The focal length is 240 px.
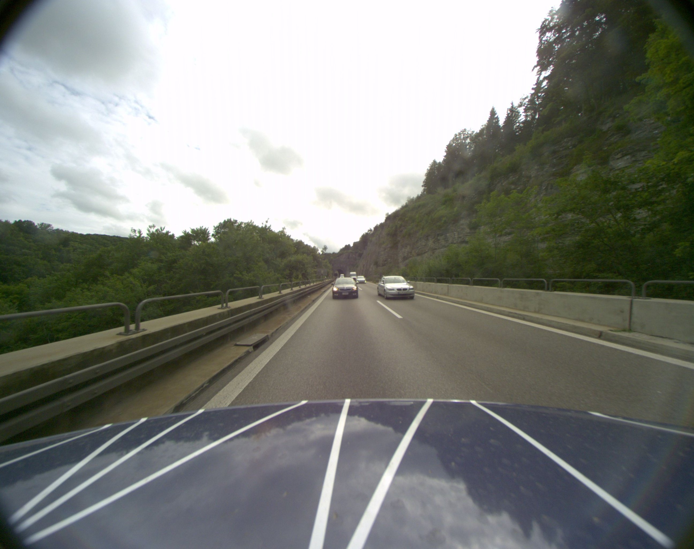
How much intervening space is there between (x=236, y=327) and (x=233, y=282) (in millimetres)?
26264

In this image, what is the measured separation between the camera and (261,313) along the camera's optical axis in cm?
687

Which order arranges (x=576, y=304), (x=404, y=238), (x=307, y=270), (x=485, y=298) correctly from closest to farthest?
1. (x=576, y=304)
2. (x=485, y=298)
3. (x=307, y=270)
4. (x=404, y=238)

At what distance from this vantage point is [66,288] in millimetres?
29883

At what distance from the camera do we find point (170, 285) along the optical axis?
92.4 feet

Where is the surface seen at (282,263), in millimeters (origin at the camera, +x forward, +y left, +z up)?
(52160, 14084, 2840)

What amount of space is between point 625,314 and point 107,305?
132ft

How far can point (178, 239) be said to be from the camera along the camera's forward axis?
41.4 metres

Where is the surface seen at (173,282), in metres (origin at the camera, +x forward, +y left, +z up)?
(28.22, 20.29, -0.65)

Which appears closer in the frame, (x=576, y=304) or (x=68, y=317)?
(x=576, y=304)

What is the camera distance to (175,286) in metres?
29.2

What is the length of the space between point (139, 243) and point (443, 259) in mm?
41994

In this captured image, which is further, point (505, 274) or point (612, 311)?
point (505, 274)

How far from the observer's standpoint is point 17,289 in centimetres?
2970

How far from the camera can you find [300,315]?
34.0 feet

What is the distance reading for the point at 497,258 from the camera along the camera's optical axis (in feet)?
88.8

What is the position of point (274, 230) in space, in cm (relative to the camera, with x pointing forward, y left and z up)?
(6728, 2039, 1297)

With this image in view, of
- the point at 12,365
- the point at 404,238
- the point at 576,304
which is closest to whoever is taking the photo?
the point at 576,304

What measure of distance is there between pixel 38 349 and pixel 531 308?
4259cm

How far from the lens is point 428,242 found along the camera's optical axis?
58.2 meters

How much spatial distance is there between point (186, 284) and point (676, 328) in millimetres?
34061

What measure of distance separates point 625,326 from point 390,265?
6944 centimetres
